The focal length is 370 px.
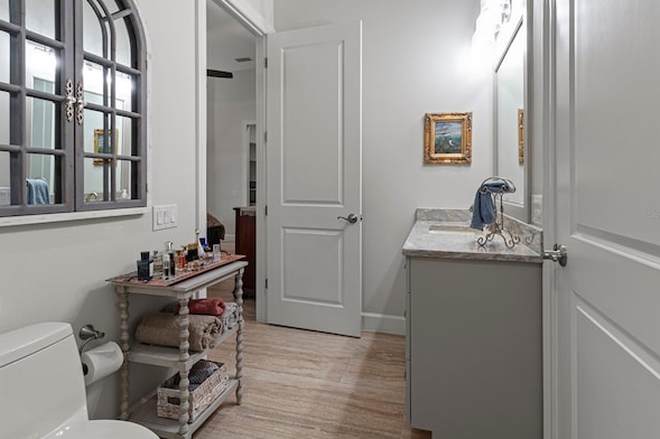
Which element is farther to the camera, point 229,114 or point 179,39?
point 229,114

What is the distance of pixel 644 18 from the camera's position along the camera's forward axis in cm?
75

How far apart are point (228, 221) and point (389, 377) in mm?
4752

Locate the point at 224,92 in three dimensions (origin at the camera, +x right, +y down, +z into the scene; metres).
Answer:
(-1.78, -2.15, 6.17)

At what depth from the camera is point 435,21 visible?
2786 mm

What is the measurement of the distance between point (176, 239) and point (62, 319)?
655mm

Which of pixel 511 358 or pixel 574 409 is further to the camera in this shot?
pixel 511 358

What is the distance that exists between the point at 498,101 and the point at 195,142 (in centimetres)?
198

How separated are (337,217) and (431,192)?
2.50 feet

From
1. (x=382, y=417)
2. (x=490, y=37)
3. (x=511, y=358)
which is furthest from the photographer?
(x=490, y=37)

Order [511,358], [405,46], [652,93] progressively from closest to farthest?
[652,93] < [511,358] < [405,46]

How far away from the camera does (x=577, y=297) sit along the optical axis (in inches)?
44.8

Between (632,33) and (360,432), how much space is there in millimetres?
1784

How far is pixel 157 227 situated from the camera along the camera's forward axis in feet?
5.85

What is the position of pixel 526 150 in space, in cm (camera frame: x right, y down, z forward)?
(87, -31, 163)

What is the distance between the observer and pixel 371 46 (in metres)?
2.93

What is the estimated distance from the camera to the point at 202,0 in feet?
6.74

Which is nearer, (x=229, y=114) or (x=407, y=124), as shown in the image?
(x=407, y=124)

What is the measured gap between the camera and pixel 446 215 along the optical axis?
2.82m

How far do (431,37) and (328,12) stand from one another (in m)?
0.88

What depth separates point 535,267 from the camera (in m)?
1.44

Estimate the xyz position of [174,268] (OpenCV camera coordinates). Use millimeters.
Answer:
(-680, 212, 1605)

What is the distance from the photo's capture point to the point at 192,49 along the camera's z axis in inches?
79.0
